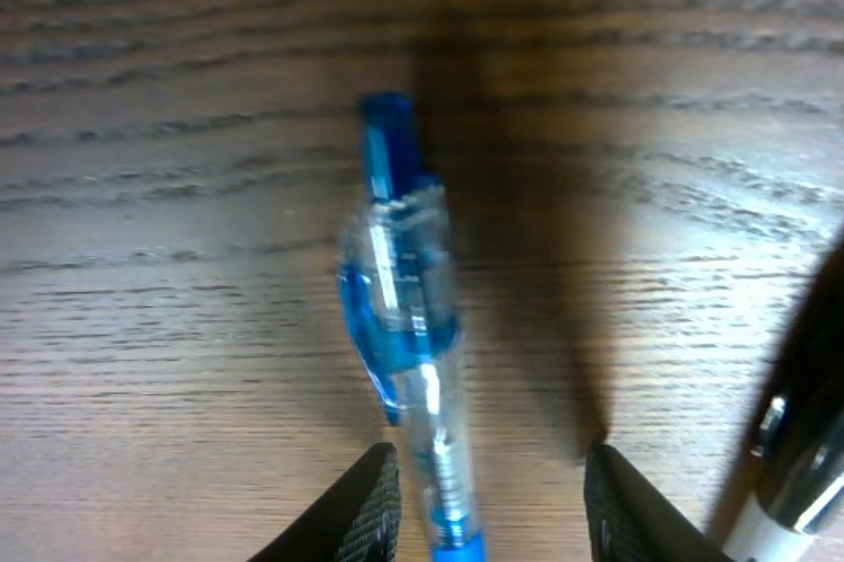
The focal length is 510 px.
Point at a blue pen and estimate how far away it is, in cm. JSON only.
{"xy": [396, 273], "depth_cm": 6.9}
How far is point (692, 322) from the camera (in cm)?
7.7
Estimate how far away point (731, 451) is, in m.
0.10
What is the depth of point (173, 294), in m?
0.08
